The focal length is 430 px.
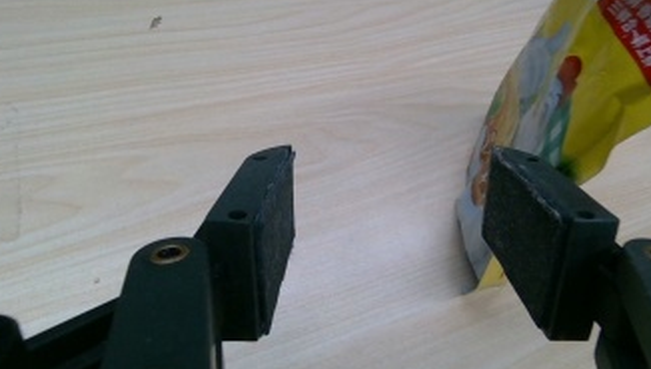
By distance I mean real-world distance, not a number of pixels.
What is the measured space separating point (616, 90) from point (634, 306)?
6.4 centimetres

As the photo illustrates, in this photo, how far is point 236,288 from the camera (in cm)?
8.2

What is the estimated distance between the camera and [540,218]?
0.265 feet

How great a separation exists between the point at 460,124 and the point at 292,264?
13.5 cm

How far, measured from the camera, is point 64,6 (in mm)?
297

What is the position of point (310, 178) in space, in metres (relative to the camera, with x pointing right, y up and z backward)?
(-0.007, 0.003, -0.218)

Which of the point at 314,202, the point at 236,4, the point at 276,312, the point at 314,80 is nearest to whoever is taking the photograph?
the point at 276,312

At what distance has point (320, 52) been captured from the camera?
288 millimetres

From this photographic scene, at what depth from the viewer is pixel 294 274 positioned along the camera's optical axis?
183 mm

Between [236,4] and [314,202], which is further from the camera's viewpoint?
[236,4]

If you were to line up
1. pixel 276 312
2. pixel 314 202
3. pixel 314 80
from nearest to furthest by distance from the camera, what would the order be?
pixel 276 312
pixel 314 202
pixel 314 80

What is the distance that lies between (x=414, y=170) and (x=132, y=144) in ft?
0.471

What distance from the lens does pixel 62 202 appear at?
0.654 feet

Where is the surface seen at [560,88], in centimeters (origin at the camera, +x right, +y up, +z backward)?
(7.3, 3.0, -12.8)

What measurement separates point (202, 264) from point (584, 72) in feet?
0.375

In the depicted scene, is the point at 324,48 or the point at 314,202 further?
the point at 324,48

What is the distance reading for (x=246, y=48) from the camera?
0.284 meters

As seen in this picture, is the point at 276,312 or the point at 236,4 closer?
the point at 276,312

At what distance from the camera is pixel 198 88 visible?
25.5cm

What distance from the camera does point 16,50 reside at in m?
0.263

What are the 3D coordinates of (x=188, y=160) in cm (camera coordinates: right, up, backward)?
(-6.7, 1.2, -22.0)

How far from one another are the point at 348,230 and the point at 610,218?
133 mm

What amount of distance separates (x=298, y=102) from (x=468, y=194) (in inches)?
4.47
